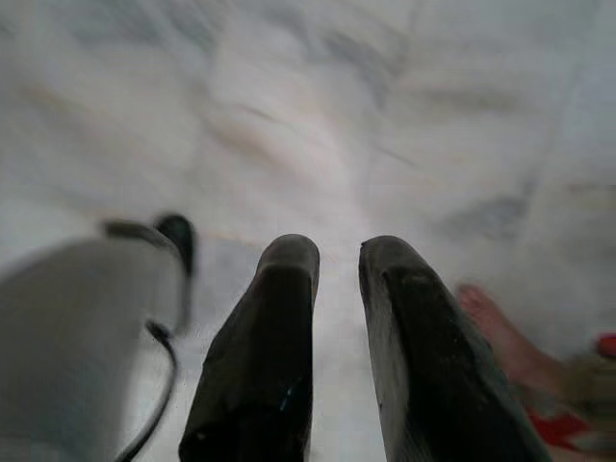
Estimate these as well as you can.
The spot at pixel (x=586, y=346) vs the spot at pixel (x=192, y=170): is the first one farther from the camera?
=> Yes.
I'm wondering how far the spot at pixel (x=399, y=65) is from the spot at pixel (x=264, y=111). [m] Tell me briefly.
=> About 0.244 metres.
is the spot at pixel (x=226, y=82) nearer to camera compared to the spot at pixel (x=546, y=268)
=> Yes.
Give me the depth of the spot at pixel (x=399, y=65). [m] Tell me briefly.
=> Approximately 0.646 metres.
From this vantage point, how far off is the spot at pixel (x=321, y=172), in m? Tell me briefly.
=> It's about 0.642 metres away.
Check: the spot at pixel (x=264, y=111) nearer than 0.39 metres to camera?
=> No.
